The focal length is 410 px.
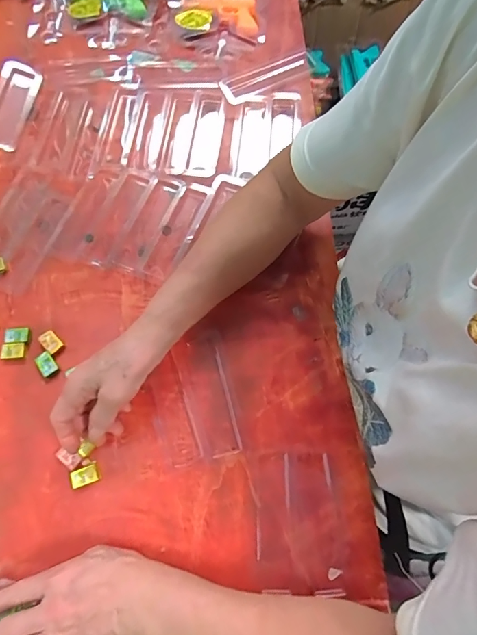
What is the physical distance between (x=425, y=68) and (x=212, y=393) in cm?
33.1

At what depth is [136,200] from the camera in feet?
1.689

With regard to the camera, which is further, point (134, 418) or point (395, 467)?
point (134, 418)

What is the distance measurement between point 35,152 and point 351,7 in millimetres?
697

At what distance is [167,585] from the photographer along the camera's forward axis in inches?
13.06

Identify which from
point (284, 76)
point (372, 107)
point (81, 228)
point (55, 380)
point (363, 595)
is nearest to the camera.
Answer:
point (372, 107)

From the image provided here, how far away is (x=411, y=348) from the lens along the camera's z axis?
324mm

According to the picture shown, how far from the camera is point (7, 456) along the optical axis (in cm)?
42.0

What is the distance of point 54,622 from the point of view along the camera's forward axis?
0.323 m

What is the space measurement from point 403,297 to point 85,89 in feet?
1.691

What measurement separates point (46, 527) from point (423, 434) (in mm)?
356

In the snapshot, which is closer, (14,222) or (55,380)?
(55,380)

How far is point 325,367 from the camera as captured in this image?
0.440m

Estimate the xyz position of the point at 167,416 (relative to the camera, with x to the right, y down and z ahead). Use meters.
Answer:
(-0.075, 0.104, 0.428)

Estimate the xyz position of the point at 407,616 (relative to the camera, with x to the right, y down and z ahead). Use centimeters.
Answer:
(11.5, 20.4, 27.7)

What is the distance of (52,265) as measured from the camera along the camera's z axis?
19.06 inches

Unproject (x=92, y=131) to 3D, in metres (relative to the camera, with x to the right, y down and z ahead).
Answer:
(-0.197, -0.253, 0.552)

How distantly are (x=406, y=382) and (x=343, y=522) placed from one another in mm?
174

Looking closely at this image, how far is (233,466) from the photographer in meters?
0.409

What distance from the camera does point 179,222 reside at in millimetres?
501

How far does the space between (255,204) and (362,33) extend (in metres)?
0.724

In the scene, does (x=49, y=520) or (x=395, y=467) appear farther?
(x=49, y=520)

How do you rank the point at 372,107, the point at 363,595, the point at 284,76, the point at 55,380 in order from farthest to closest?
the point at 284,76, the point at 55,380, the point at 363,595, the point at 372,107
